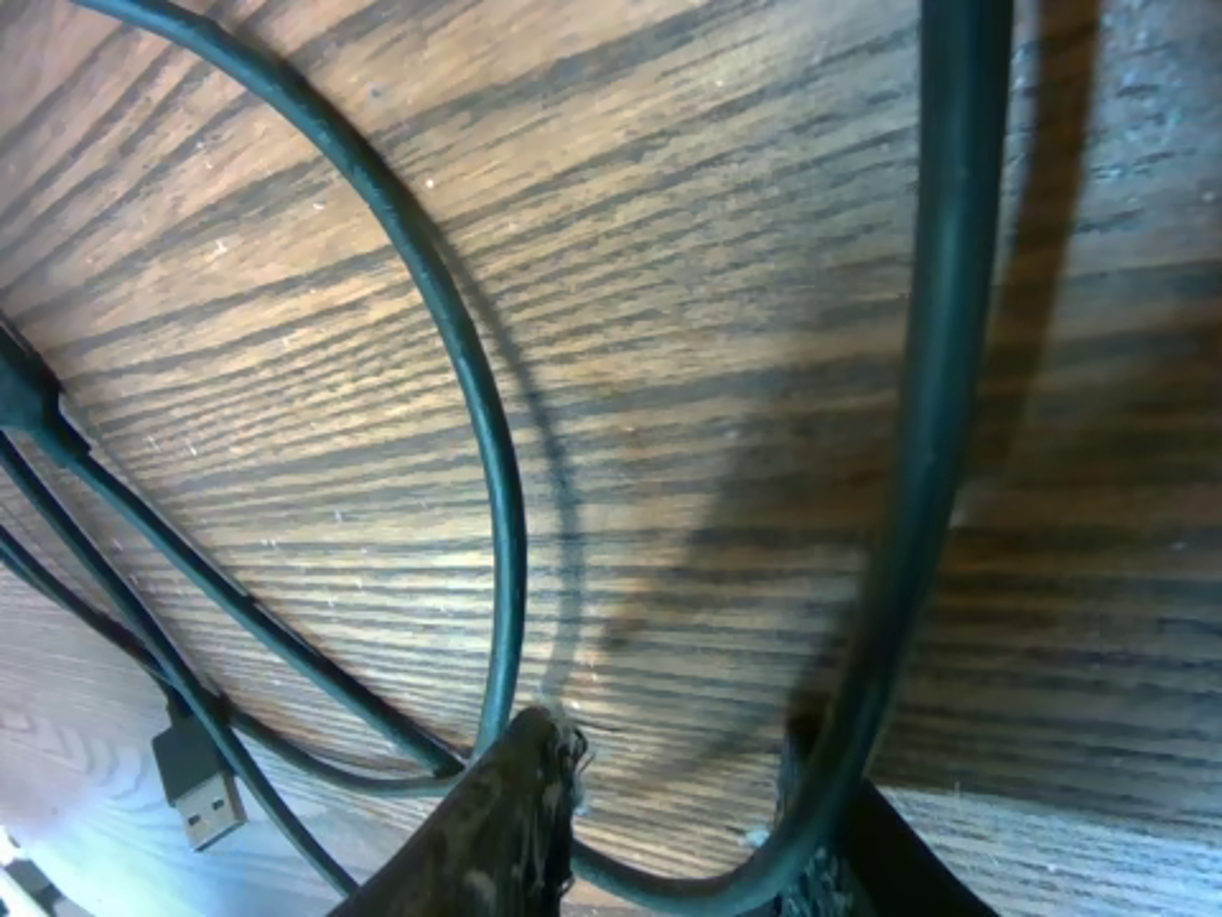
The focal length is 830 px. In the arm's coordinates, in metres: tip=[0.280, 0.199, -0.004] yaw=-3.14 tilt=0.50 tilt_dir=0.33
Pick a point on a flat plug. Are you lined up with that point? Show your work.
Flat plug: at (197, 775)
Going straight down, the gripper lands at: (716, 705)
Offset right in the image ≈ -0.138 m
Offset up in the image ≈ -0.100 m
Image right, in the arm's axes = (cos(yaw), sin(yaw)) = (cos(-3.14), sin(-3.14)) = (-1.000, -0.002)
Image up, in the arm's axes = (-sin(yaw), cos(yaw)) = (0.002, -1.000)
Move = offset right · image right + offset up · image up = -0.138 · (-1.000, -0.002) + (-0.100) · (0.002, -1.000) = (0.138, 0.100) m
New position = tip + move = (0.280, 0.199) + (0.138, 0.100) = (0.418, 0.299) m
Distance to move = √(0.138² + 0.100²) = 0.170 m
Lined up (within 0.02 m)? 0.170 ≥ 0.02, so no
